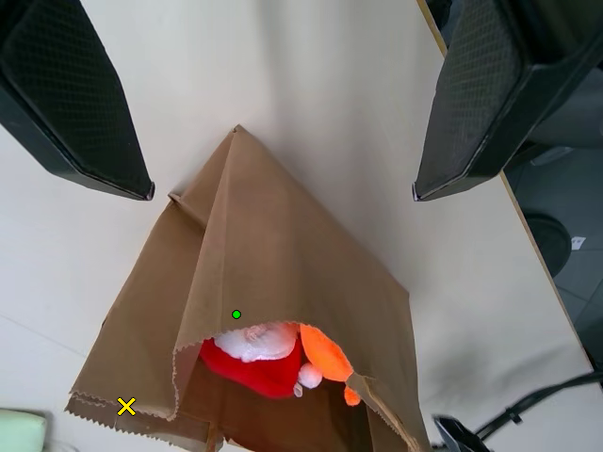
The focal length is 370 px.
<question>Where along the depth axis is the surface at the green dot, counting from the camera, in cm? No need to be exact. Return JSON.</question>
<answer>{"value_cm": 12}</answer>
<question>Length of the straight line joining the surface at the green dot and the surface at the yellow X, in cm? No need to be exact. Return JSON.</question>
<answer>{"value_cm": 6}</answer>
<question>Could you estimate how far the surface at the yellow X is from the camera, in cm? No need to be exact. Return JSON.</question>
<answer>{"value_cm": 14}</answer>
